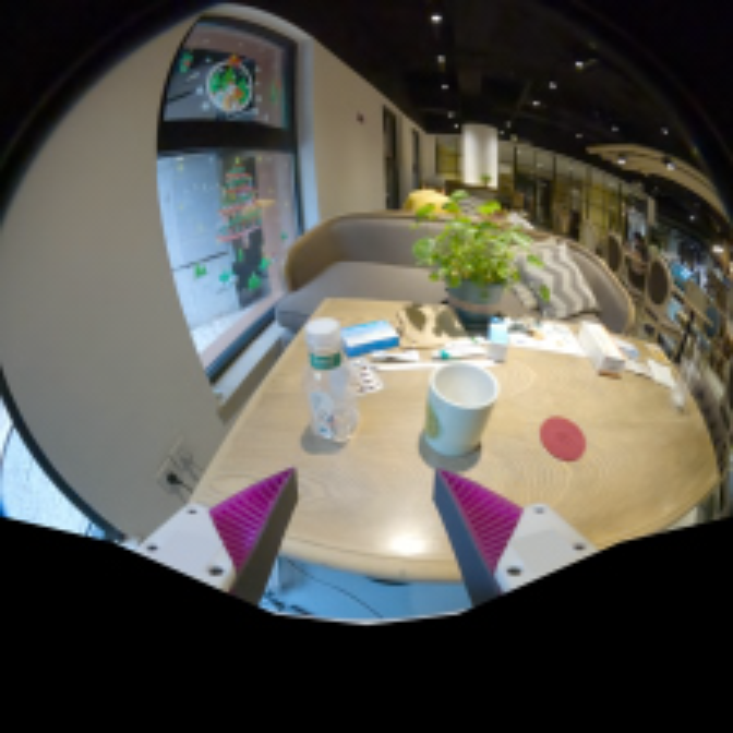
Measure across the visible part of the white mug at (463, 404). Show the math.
Actual size ≈ 11.3 cm
Opposite edges: (463, 364), (463, 453)
Size in the image = 453 - 364 = 89 px
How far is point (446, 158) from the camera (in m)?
4.65
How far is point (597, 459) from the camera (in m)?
0.31
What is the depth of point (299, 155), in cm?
142.4
